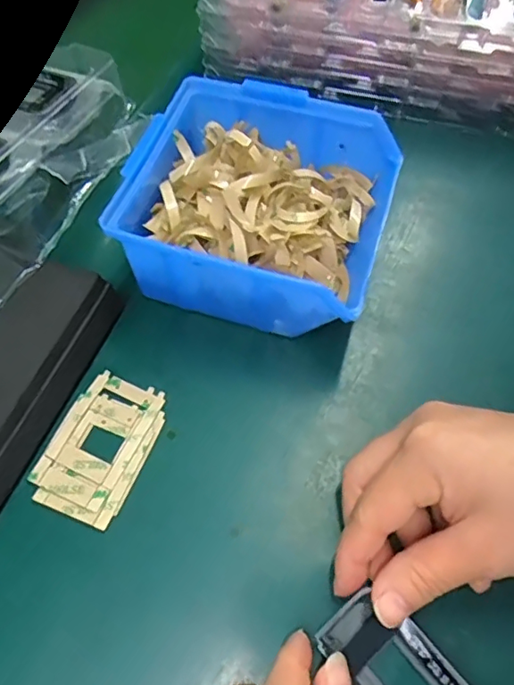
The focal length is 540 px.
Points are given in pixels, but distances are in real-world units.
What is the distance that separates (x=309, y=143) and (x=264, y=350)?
12.5 cm

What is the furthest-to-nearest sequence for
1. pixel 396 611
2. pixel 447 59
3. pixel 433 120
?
pixel 433 120
pixel 447 59
pixel 396 611

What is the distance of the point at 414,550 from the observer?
0.216 m

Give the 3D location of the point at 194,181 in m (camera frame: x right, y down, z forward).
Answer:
(-0.032, -0.083, 0.279)

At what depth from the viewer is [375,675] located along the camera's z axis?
22.3 cm

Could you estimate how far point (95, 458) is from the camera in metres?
0.268

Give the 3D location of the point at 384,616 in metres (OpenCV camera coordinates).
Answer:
(0.050, 0.108, 0.213)

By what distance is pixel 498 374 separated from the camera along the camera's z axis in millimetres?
293

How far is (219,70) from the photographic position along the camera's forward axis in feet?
1.281

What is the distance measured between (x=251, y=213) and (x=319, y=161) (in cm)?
7.3

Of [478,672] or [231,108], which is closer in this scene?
[478,672]

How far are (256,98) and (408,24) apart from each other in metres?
0.121

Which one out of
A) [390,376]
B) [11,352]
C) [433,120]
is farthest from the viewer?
[433,120]

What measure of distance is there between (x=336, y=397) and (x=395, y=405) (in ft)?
0.101

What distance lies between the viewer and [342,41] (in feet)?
1.140

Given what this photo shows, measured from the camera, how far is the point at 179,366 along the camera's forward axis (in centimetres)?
29.7

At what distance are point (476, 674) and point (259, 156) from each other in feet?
0.862

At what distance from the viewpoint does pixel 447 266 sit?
327mm

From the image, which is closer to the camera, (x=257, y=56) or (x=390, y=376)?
(x=390, y=376)

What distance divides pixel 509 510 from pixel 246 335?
0.525 feet

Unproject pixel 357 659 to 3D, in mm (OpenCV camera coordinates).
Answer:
(42, 132, 226)

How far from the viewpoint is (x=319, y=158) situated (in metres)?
0.323

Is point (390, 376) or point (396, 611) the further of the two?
point (390, 376)
